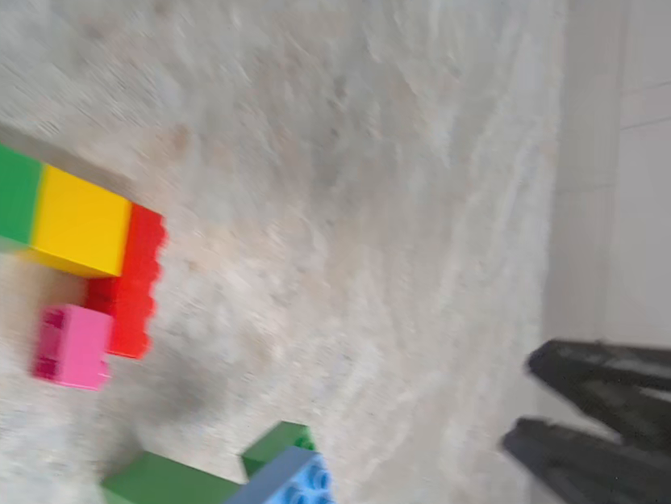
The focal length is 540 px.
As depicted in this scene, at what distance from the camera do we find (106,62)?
0.843 ft

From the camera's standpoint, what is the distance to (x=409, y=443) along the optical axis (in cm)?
45.6

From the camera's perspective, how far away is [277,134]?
1.132ft

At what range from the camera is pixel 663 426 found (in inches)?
6.26

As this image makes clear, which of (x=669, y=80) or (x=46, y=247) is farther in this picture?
(x=669, y=80)

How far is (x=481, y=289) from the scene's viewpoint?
22.34 inches

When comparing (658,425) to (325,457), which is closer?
(658,425)

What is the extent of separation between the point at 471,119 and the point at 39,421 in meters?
0.451

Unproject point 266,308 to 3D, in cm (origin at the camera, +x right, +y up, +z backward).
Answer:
(-4.4, -3.3, -33.0)

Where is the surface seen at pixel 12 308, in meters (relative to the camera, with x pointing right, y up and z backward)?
(-0.138, -0.021, -0.210)

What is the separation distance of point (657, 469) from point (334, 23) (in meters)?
0.324

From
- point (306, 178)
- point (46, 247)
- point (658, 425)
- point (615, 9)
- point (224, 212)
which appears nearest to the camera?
point (658, 425)

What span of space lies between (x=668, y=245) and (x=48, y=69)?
2.174 ft

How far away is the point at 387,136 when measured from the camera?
43.9 cm

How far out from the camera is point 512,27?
616 millimetres

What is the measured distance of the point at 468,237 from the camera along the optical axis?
0.543 meters

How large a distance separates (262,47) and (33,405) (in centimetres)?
22.8

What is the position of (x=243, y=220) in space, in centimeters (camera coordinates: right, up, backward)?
(-5.6, 1.5, -31.9)

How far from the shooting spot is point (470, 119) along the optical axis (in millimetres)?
546

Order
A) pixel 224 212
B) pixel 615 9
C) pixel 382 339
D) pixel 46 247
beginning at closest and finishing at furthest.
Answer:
pixel 46 247 → pixel 224 212 → pixel 382 339 → pixel 615 9

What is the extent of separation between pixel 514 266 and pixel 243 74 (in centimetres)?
40.4

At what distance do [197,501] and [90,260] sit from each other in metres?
0.105

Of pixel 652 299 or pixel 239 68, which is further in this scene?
pixel 652 299
